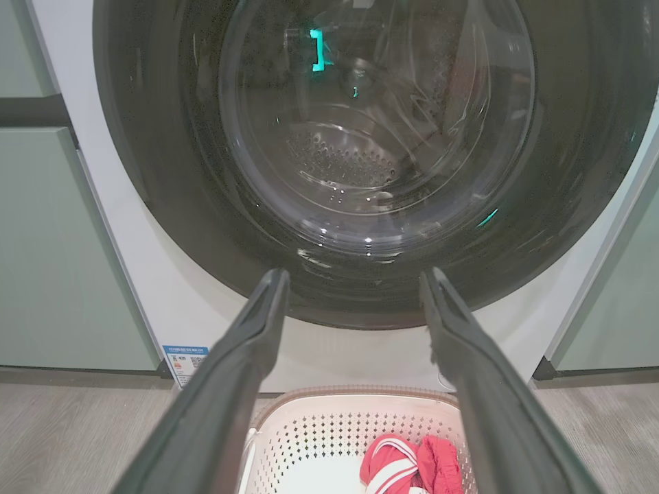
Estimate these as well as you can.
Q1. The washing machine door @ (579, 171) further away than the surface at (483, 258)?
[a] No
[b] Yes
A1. a

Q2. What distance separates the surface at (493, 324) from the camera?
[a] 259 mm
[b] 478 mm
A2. b

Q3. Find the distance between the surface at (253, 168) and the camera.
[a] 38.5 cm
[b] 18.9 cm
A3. a

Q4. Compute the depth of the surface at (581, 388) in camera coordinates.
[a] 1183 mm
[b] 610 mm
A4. b

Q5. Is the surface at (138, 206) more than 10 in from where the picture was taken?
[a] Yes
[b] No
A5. a

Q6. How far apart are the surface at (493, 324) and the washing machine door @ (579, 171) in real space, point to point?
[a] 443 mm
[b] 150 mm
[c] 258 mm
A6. c

